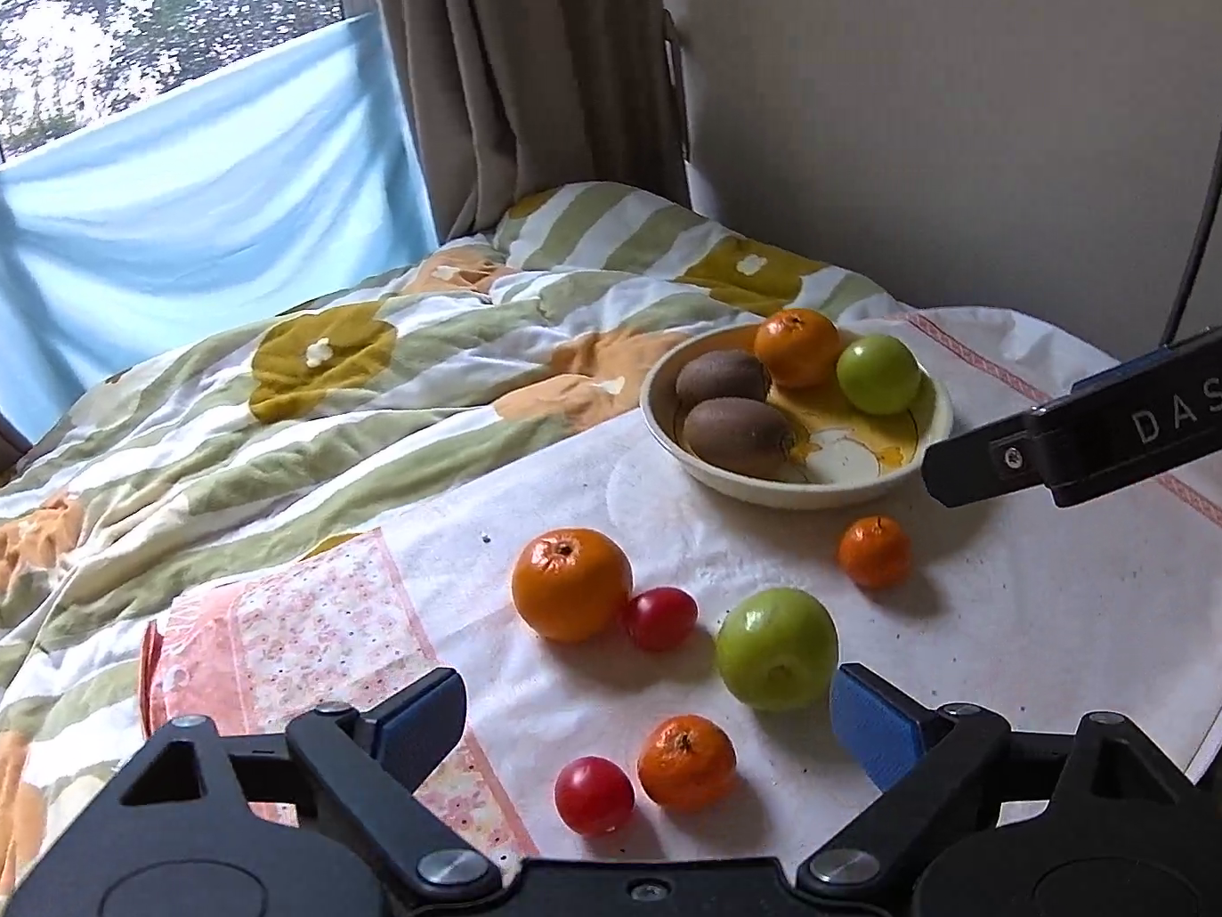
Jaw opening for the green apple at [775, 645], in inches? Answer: ~2.0 in.
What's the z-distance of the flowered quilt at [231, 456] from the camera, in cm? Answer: ~77.5 cm.
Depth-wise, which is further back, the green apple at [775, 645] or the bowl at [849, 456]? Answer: The bowl.
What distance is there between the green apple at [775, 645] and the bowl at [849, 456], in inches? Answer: ~7.0 in.
